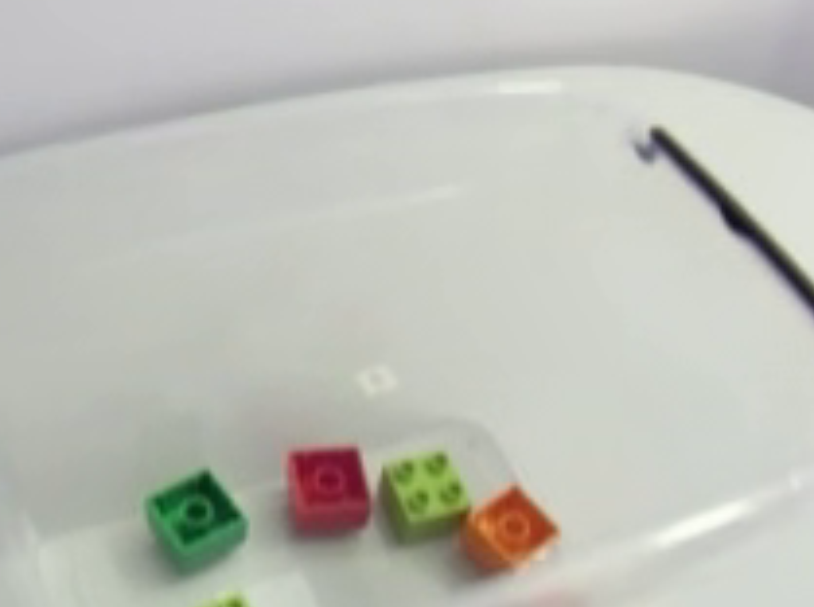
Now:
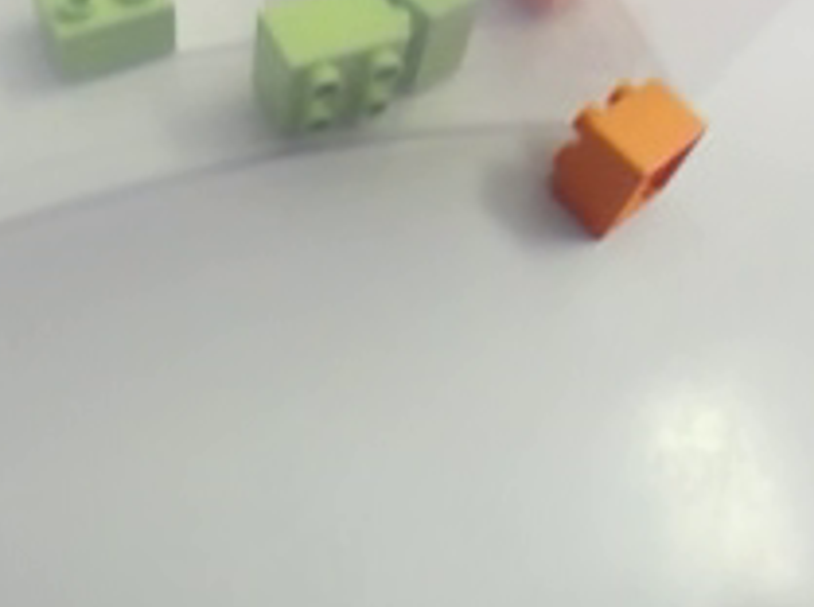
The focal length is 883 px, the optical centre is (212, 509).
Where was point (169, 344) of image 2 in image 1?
out of view
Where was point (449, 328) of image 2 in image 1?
out of view
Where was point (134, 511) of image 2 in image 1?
out of view
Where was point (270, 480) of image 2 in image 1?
out of view
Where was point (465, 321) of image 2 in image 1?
out of view
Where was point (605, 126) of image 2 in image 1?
out of view
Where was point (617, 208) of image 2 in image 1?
out of view
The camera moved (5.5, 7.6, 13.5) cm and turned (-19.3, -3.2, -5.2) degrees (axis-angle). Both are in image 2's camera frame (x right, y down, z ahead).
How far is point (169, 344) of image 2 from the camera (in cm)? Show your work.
Same point in image 1: out of view, so can't triangulate
Depth ≈ 19.9 cm
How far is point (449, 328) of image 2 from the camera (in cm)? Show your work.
Same point in image 1: out of view, so can't triangulate
Depth ≈ 19.9 cm
